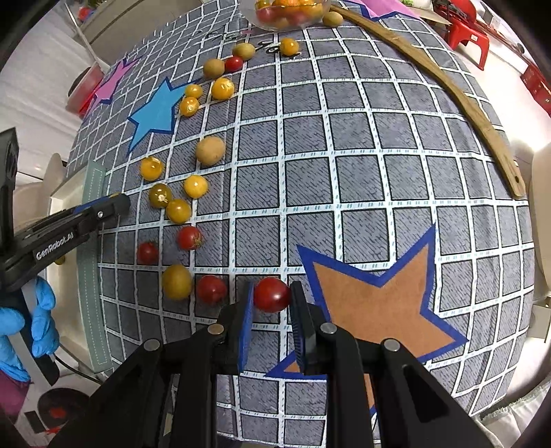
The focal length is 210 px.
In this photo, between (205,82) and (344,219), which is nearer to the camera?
(344,219)

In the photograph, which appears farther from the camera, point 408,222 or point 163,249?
point 163,249

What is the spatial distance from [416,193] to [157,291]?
0.237 m

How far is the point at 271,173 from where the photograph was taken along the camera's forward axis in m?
0.160

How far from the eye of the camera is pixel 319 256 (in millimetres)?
144

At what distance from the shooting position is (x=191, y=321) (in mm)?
162

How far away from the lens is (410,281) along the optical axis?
12.3cm

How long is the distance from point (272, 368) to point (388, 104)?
0.793 feet

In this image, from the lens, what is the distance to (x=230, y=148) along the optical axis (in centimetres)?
17.1

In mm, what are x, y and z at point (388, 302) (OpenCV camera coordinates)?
(82, 47, 126)

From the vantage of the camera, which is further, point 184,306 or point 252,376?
point 184,306

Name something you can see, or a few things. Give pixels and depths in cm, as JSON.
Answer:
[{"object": "orange star", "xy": [382, 303], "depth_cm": 12.7}, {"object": "red tomato", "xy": [272, 295], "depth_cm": 10.9}]

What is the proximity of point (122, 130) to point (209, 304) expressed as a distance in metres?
0.286

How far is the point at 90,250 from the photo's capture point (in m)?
0.202

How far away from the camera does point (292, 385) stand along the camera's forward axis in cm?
13.3

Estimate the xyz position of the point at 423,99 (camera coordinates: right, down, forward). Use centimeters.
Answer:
(14.6, -13.0, 13.1)

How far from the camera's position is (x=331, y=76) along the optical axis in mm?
157

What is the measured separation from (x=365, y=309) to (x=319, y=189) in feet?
0.303
